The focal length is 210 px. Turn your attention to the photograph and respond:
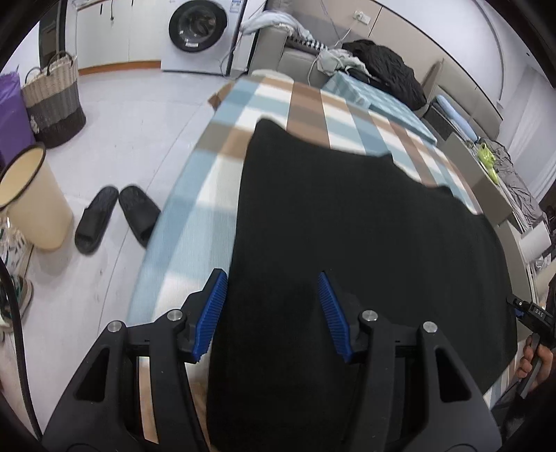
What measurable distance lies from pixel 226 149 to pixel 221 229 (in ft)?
0.400

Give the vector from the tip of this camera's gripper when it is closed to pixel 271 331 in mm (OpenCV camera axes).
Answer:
(1, 35, -11)

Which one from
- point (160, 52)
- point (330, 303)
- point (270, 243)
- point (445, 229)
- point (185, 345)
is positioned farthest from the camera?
point (160, 52)

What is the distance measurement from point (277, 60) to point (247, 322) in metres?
1.848

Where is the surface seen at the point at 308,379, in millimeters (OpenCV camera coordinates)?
(23, 100, 105)

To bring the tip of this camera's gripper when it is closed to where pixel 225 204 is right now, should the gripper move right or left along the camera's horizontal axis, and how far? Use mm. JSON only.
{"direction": "left", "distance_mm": 40}

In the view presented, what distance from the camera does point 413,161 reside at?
418mm

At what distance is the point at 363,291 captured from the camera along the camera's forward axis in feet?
0.529

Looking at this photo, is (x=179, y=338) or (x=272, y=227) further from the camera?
(x=272, y=227)

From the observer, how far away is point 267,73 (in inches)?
54.79

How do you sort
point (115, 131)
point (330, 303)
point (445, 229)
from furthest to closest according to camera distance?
point (115, 131) → point (445, 229) → point (330, 303)

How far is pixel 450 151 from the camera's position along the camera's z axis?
2.940 ft

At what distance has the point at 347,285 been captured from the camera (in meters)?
0.160

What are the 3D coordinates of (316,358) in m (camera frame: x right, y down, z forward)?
(0.029, 0.089, 0.115)

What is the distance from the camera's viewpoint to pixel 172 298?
0.411ft

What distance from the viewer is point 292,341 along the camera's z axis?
4.67 inches

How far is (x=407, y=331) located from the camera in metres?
0.065

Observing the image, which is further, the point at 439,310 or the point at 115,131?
the point at 115,131

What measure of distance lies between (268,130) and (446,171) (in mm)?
583

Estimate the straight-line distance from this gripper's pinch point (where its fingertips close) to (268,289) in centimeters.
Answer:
1.2

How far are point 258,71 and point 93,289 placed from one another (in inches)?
67.81

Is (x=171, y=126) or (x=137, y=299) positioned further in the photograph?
(x=171, y=126)

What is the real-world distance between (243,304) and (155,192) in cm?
84.9

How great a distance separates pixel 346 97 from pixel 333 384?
57.57 inches

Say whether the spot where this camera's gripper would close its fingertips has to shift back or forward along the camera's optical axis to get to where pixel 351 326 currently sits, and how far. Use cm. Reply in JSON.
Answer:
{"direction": "back", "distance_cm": 6.0}

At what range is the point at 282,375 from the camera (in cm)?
10.4

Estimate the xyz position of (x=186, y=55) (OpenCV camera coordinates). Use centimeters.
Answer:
(-79.1, -152.8, 145.8)
